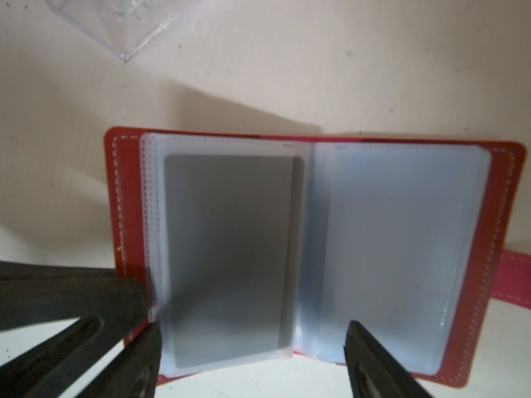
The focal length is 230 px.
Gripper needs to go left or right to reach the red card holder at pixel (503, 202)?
Right, no doubt.

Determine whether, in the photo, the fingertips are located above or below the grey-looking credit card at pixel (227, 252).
The fingertips appear below the grey-looking credit card at pixel (227, 252) in the photo.

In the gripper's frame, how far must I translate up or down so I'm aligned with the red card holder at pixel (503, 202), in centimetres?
For the arm to point straight at the red card holder at pixel (503, 202), its up/down shift in the gripper's frame is 4.7 cm up.

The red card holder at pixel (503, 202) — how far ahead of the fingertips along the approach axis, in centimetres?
2.2 cm ahead.

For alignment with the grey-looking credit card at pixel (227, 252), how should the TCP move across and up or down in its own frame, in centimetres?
Move the gripper 1.0 cm left and 2.7 cm up.

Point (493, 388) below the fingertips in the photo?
Yes.

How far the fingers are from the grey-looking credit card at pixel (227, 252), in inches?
Approximately 1.3 in.

